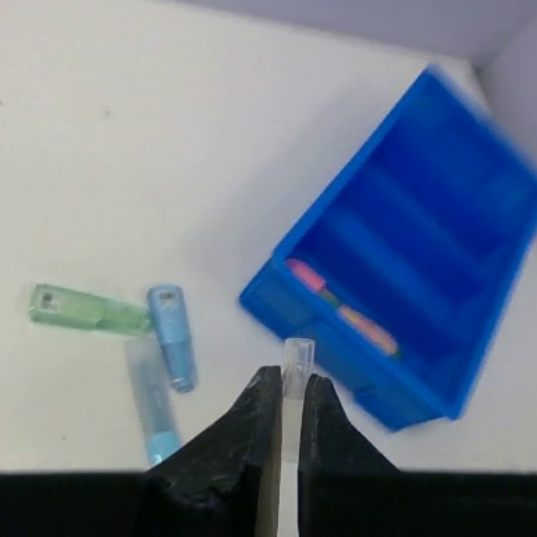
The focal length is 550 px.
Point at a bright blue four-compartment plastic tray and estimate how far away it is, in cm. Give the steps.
Pixel: (351, 377)
Endpoints: (331, 182), (498, 322)
Apparent size = sqrt((498 - 331)^2 + (322 - 182)^2) = 218 px
Actual size: about 19.7 cm
Distance from the camera = focal length * actual size / apparent size = 550 * 19.7 / 218 = 49.7 cm
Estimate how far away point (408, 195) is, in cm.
60.7
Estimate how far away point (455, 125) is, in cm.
61.3
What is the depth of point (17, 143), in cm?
42.0
